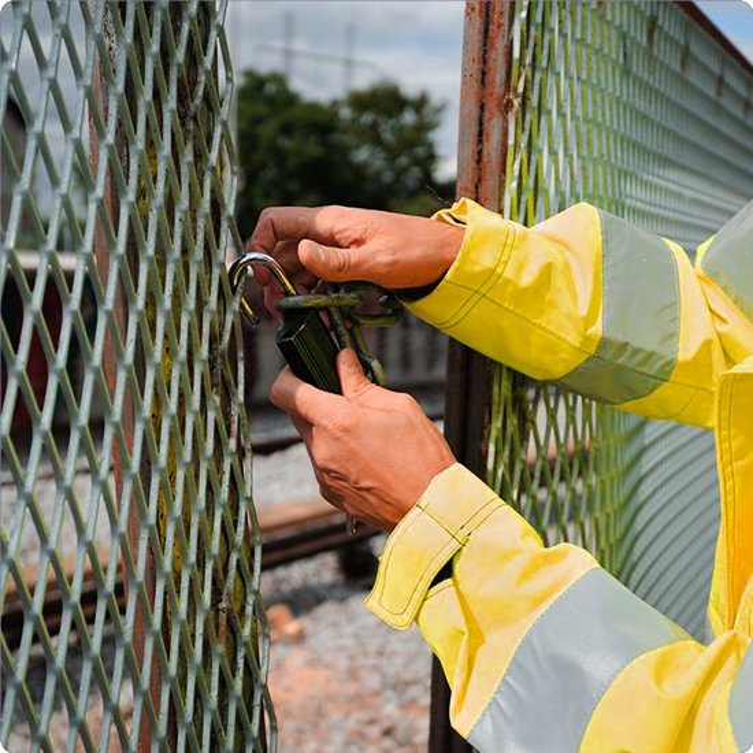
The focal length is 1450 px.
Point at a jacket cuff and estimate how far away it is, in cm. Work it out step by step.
Position in the image: (427, 542)
Edges: (378, 616), (474, 475)
Size in the image = √((474 - 378)² + (616 - 475)²) = 171 px
Physical size ≈ 13.0 cm
Distance from the camera = focal length × physical size / size in the image = 1450 × 13.0 / 171 = 110.2 cm
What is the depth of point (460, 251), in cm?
124.3
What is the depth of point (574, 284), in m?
1.311
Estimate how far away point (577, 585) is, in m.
1.077
